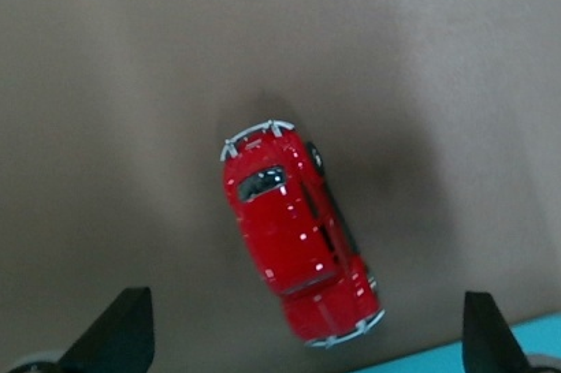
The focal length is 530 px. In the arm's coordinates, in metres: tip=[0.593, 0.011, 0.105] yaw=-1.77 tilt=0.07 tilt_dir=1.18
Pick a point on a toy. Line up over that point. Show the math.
Toy: pixel (304, 250)
Going straight down, the gripper lands at: (337, 219)
Offset right in the image ≈ -0.014 m
Offset up in the image ≈ -0.009 m
Image right, in the arm's axes = (cos(yaw), sin(yaw)) = (cos(-1.77), sin(-1.77)) = (-0.198, -0.980)
Image up, in the arm's axes = (-sin(yaw), cos(yaw)) = (0.980, -0.198)
Move = offset right * image right + offset up * image up = -0.014 * (-0.198, -0.980) + (-0.009) * (0.980, -0.198) = (-0.006, 0.016) m
Target = tip + move = (0.593, 0.011) + (-0.006, 0.016) = (0.587, 0.027) m
Distance to move = sqrt((-0.006)^2 + 0.016^2) = 0.017 m
Lined up before the move (within 0.02 m)? 0.017 < 0.02, so yes
